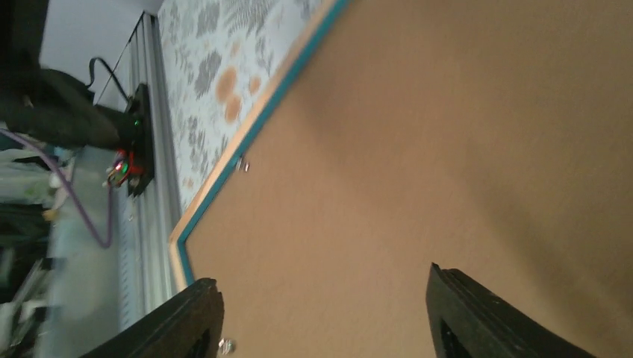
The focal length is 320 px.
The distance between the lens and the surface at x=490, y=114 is 5.9in.
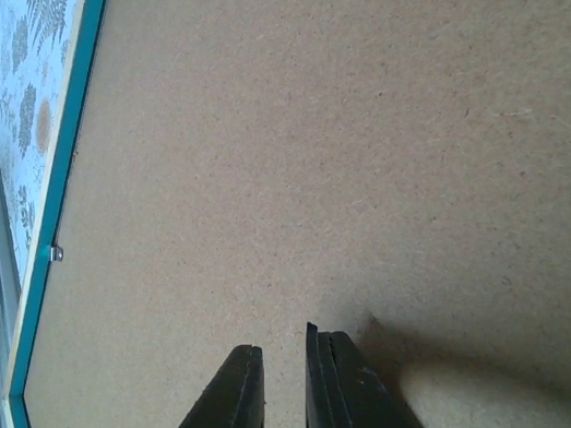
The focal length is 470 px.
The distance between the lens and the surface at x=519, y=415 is 2.9in.
